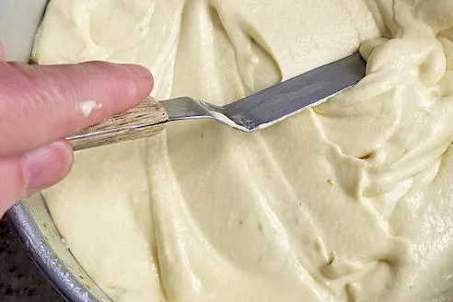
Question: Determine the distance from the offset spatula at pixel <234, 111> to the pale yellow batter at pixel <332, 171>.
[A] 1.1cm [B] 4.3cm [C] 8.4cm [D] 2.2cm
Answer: [B]

